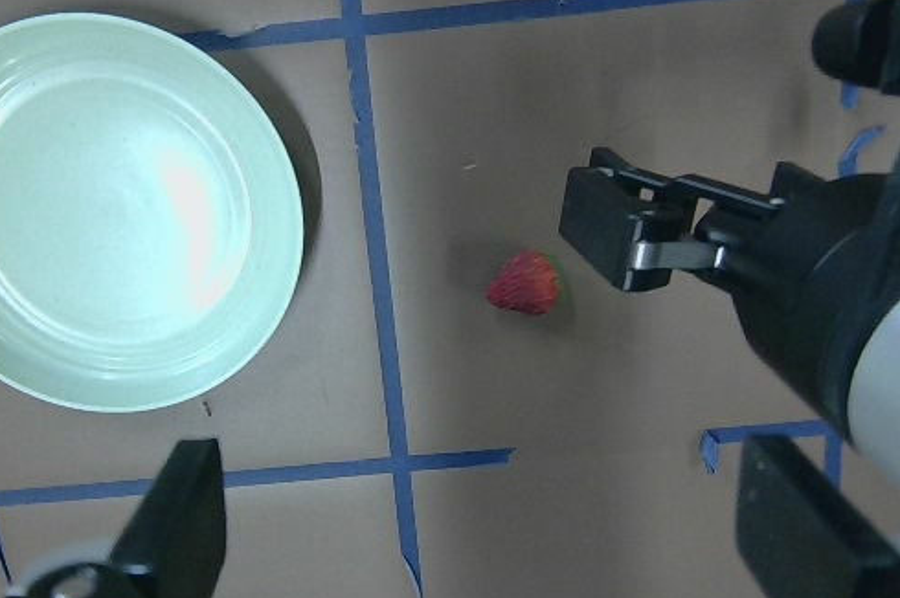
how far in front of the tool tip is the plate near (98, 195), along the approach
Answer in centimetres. 27.0 cm.
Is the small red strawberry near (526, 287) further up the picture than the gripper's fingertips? Yes.
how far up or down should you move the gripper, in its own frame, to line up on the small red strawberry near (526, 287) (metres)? Down 0.036 m.
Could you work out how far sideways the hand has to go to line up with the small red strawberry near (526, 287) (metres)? Right 0.038 m.
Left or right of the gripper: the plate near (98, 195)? Left.
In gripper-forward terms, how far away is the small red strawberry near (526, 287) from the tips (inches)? 10.8 in.
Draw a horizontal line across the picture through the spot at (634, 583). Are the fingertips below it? No.
